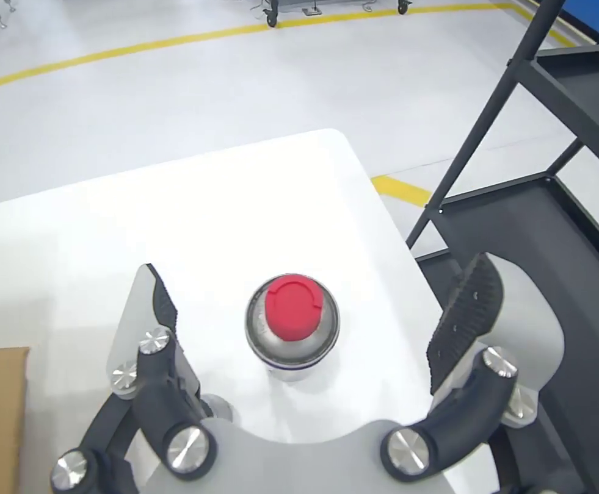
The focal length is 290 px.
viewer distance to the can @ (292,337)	6.4 inches
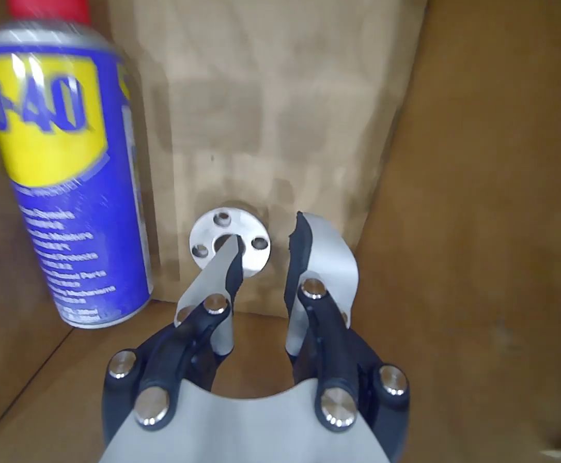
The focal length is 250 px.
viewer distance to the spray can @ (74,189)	4.3 inches
